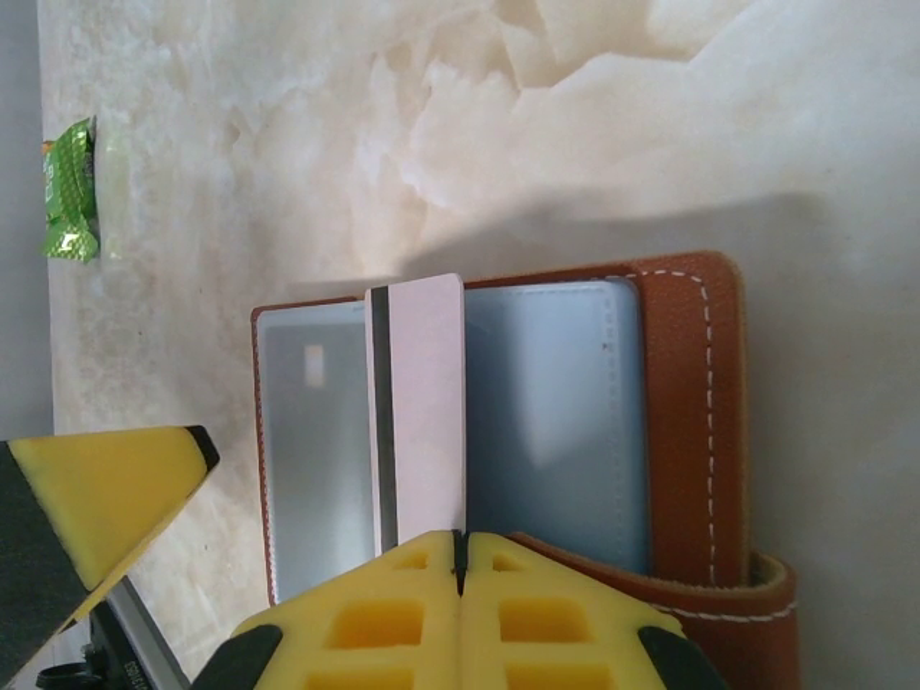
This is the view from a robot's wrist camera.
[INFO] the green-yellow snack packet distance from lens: 13.3 inches
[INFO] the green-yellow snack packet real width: 1.2 inches
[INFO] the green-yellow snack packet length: 3.2 inches
